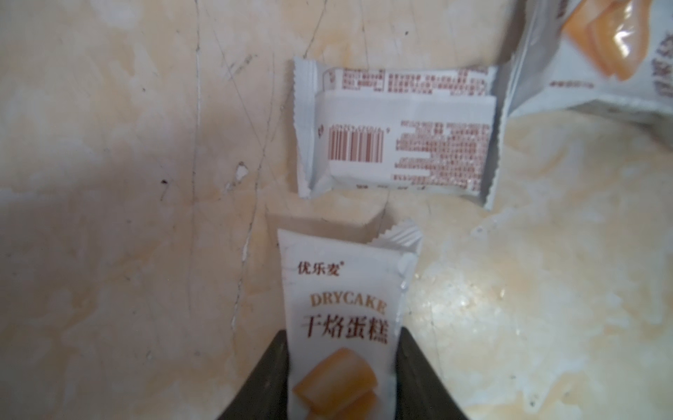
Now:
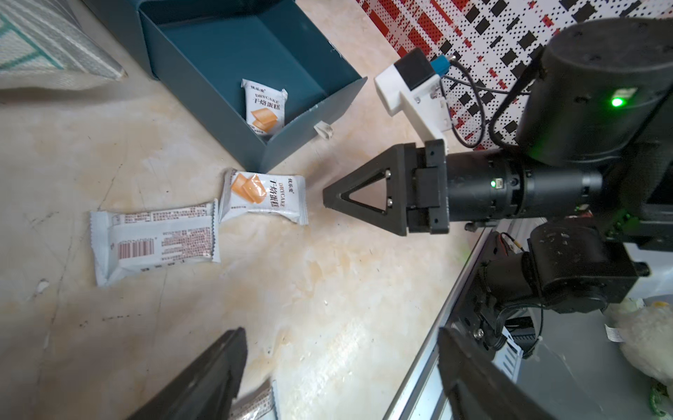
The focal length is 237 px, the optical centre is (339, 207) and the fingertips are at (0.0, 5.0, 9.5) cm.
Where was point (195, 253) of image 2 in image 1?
[453, 180]
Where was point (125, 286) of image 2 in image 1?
[330, 204]
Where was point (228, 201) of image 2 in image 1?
[542, 66]
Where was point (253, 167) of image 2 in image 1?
out of view
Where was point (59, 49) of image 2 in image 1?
out of view
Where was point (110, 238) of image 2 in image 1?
[318, 114]
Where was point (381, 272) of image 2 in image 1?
out of view
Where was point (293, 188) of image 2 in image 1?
out of view
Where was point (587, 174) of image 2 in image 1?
out of view
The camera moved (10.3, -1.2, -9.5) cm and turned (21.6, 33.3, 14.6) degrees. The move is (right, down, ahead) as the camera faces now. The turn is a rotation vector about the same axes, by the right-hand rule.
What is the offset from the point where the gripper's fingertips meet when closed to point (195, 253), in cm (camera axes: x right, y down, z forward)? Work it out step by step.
Match in image 1: (453, 180)
Lens distortion: small
With the camera's turn undone = (453, 180) rotated by (-21.6, -33.3, -14.6) degrees = (310, 262)
Shift in x = 310 - 195 = 115 px
Pixels from centre = 310 - 339 = -29 px
Depth = (focal length * move right - pixels from centre * move ahead) / shift = (237 * 10.3 - (-29) * (-9.5)) / 115 = (2441.1 - 275.5) / 115 = 2165.6 / 115 = 18.8 cm
Right of the camera: about -11.5 cm
Down from the camera: about 3.4 cm
Offset = (right, down, depth) - fingertips = (-11.5, 3.4, 18.8) - (0.0, 5.0, 9.5) = (-11.5, -1.6, 9.3) cm
If I closed now, would that point be between the fingertips? no
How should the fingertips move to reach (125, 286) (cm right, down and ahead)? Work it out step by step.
Match in image 1: (330, 204)
Lens distortion: small
With the camera's turn undone = (330, 204) rotated by (-21.6, -33.3, -14.6) degrees = (176, 335)
Shift in x = 176 - 125 = 51 px
Pixels from centre = 176 - 339 = -163 px
Depth = (focal length * move right - pixels from centre * move ahead) / shift = (237 * 10.3 - (-163) * (-9.5)) / 51 = (2441.1 - 1548.5) / 51 = 892.6 / 51 = 17.5 cm
Right of the camera: about -15.9 cm
Down from the camera: about 5.5 cm
Offset = (right, down, depth) - fingertips = (-15.9, 5.5, 17.5) - (0.0, 5.0, 9.5) = (-15.9, 0.5, 8.0) cm
If I closed now, would that point be between the fingertips? no
